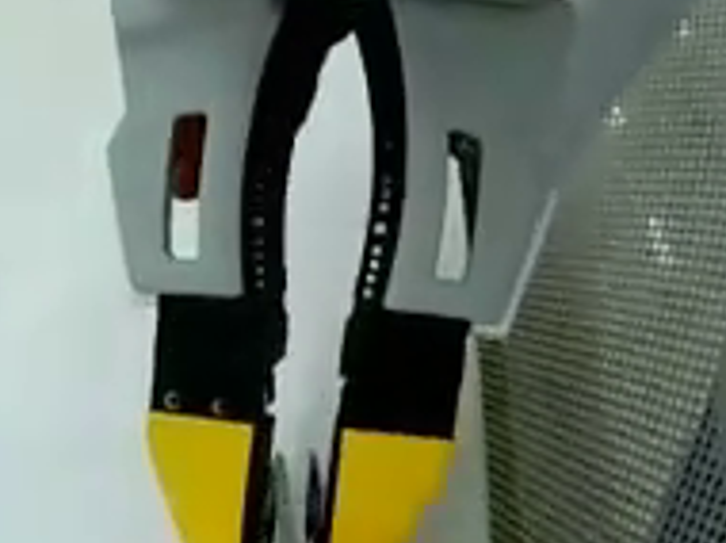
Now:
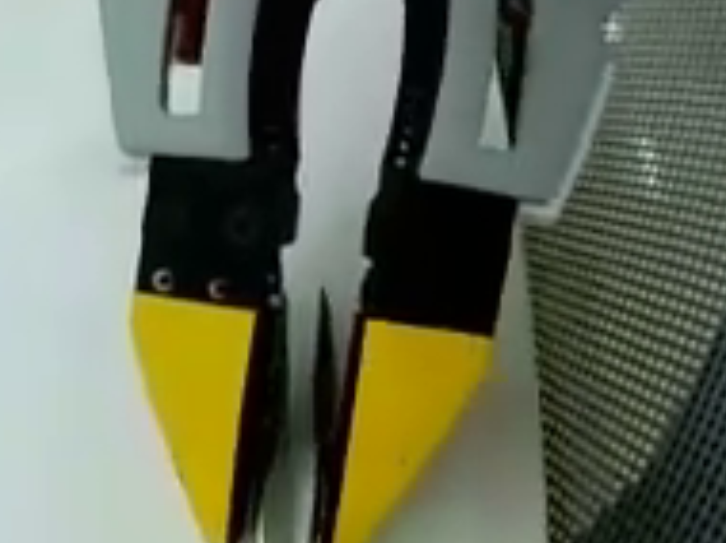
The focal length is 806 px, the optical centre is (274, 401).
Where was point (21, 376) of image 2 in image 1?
[49, 521]
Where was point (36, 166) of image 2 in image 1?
[55, 326]
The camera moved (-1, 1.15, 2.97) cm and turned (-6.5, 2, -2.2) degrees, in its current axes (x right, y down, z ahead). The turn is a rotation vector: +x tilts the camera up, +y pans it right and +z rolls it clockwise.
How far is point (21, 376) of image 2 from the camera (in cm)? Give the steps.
Same point in image 1: (49, 521)
Lens distortion: too large to triangulate
Depth ≈ 17.4 cm
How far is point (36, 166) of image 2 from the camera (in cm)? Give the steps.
Same point in image 1: (55, 326)
Lens distortion: too large to triangulate
Depth ≈ 21.2 cm
